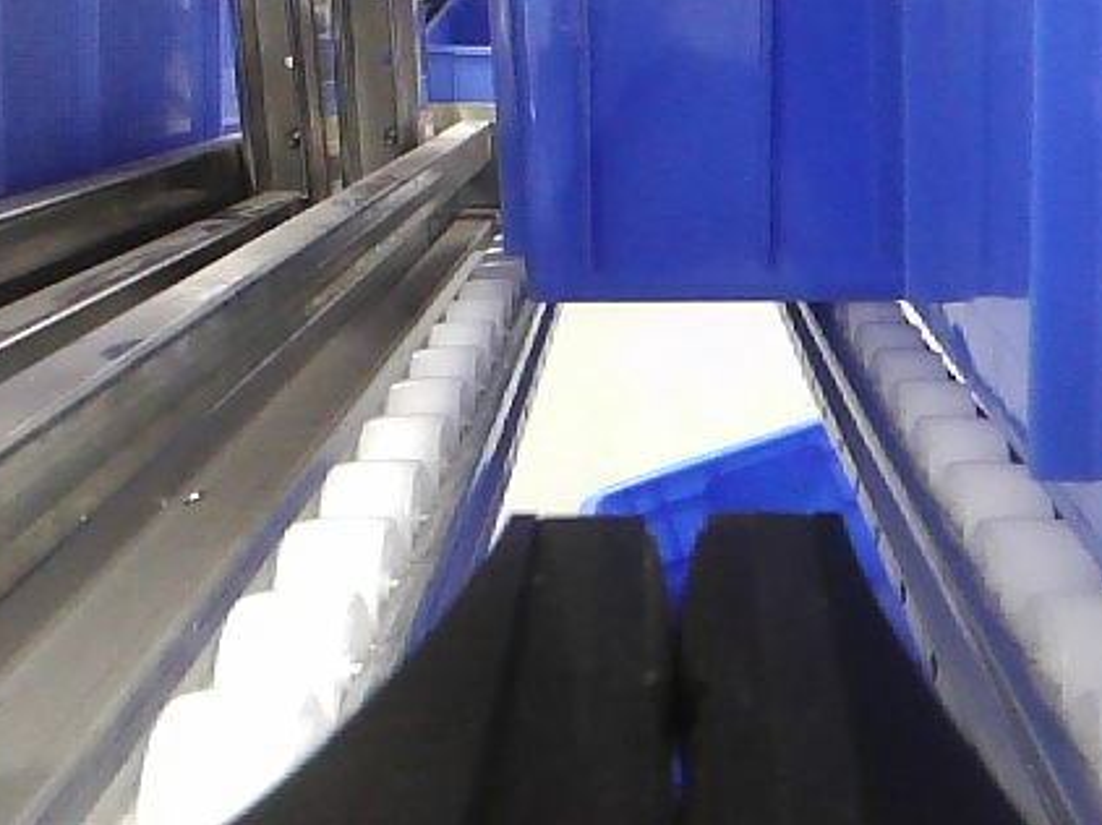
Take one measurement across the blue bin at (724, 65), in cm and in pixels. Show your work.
True span ≈ 15.0 cm
Endpoints: (496, 67), (864, 64)
Span in the image = √((864 - 496)² + (67 - 64)²) = 368 px
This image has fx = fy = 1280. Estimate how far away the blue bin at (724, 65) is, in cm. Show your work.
Depth = focal length · true span / span in the image = 1280 · 15.0 / 368 = 52.2 cm
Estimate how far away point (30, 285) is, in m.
0.568
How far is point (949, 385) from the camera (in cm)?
43.7
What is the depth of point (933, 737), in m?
0.077
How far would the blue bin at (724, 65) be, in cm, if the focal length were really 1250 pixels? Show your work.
Depth = focal length · true span / span in the image = 1250 · 15.0 / 368 = 51.0 cm
